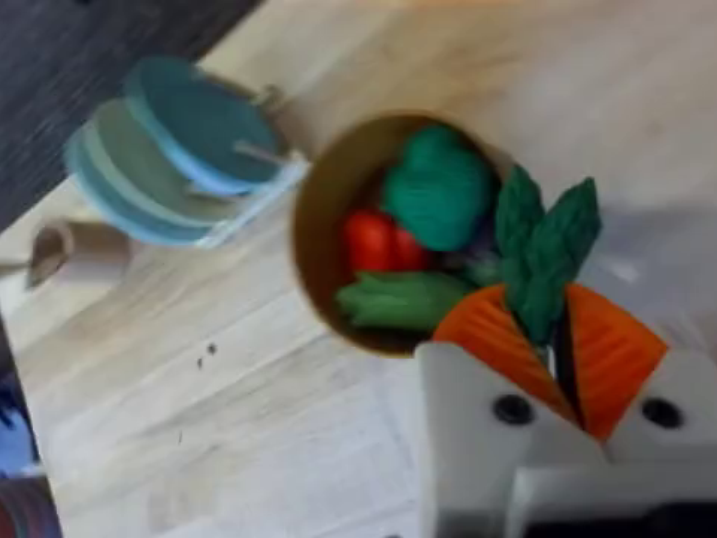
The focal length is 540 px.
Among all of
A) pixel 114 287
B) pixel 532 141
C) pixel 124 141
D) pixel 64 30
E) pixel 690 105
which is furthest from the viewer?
pixel 64 30

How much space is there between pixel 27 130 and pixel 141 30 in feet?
2.101

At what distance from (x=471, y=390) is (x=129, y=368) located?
1.578ft

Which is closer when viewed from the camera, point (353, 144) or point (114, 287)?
point (353, 144)

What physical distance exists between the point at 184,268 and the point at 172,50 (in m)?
1.543

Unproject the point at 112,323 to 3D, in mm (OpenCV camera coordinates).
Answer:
(-236, 53, 543)

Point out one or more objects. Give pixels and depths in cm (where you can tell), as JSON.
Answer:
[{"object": "slim dark-green vegetable", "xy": [541, 245]}, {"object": "bucket", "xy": [311, 245], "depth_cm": 34.2}]

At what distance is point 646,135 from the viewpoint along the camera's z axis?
329mm

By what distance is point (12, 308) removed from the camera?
2.020 ft

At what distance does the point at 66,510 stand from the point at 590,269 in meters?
0.544

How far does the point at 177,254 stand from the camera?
20.05 inches

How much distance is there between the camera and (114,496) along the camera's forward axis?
52.9cm

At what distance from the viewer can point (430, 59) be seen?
0.398m

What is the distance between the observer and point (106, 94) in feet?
6.383

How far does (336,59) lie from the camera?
43.6 centimetres

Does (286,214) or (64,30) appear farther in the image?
(64,30)

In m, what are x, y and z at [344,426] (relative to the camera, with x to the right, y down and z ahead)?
(-0.010, 0.121, 0.420)

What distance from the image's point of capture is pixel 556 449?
10.2 centimetres
